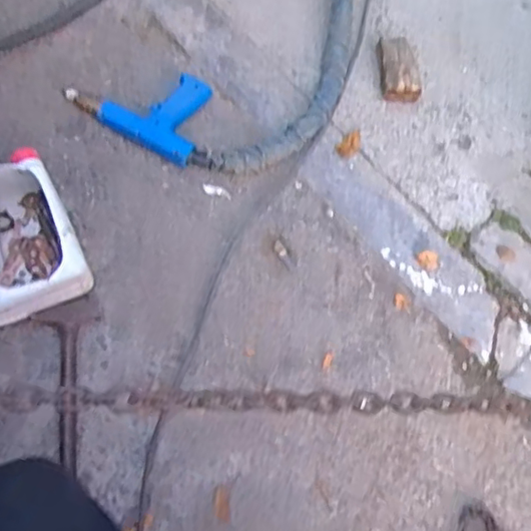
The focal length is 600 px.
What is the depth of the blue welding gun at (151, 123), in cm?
100.9
